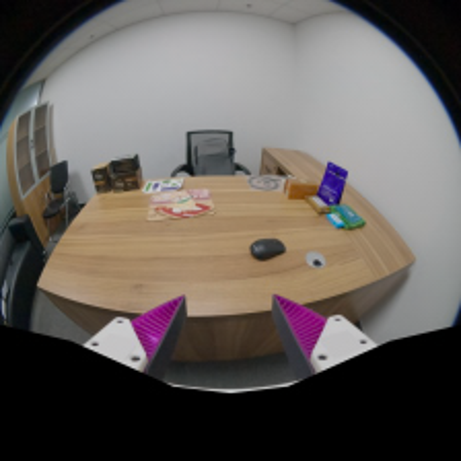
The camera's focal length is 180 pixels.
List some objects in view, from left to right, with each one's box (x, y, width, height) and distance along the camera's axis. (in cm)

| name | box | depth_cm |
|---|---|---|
| dark cardboard box | [91, 163, 18, 20] | 69.9 |
| dark cardboard box | [95, 181, 16, 12] | 74.1 |
| dark cardboard box | [109, 154, 31, 21] | 69.6 |
| dark cardboard box | [111, 169, 31, 22] | 75.6 |
| black office chair | [171, 130, 80, 47] | 139.8 |
| black computer mouse | [249, 239, 37, 22] | 48.8 |
| wooden cabinet | [259, 148, 31, 27] | 147.2 |
| orange box | [284, 179, 35, 21] | 75.0 |
| purple snack bag | [317, 163, 31, 43] | 70.1 |
| green snack packet | [329, 204, 37, 24] | 63.7 |

